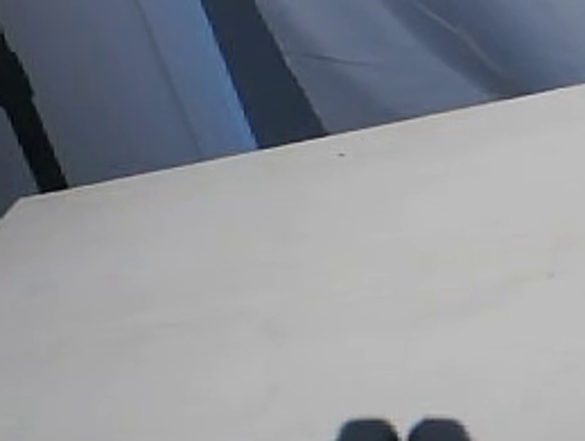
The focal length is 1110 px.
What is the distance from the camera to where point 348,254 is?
0.584 metres

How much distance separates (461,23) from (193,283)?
39.5 cm

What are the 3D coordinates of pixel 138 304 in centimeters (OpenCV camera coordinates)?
(-8.2, 4.5, 60.9)

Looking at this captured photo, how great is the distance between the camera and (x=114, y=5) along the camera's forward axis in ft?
3.662

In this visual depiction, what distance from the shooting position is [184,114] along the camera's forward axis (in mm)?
1151

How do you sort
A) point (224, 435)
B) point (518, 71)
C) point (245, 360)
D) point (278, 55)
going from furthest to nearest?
point (278, 55) → point (518, 71) → point (245, 360) → point (224, 435)

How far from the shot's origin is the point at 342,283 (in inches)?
22.03

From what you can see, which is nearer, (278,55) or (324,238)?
(324,238)

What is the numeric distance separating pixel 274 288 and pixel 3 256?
227 mm

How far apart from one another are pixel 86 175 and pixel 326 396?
2.674 feet

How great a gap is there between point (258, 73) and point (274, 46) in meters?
0.040

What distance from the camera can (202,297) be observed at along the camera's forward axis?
594 mm

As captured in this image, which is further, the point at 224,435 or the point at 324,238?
the point at 324,238

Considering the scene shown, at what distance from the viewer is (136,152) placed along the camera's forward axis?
121.3 cm

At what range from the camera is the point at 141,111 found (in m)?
1.180

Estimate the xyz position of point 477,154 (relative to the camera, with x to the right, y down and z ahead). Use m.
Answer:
(0.107, -0.038, 0.635)

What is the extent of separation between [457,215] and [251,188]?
0.523 feet

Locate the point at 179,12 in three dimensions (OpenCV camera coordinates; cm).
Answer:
(-10.6, -19.7, 106.7)

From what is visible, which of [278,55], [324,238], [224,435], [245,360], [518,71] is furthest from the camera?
[278,55]

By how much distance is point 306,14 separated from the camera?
38.02 inches

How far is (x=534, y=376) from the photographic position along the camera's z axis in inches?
17.59

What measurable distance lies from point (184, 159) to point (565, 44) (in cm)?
47.0

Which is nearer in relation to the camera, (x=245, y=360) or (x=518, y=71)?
(x=245, y=360)
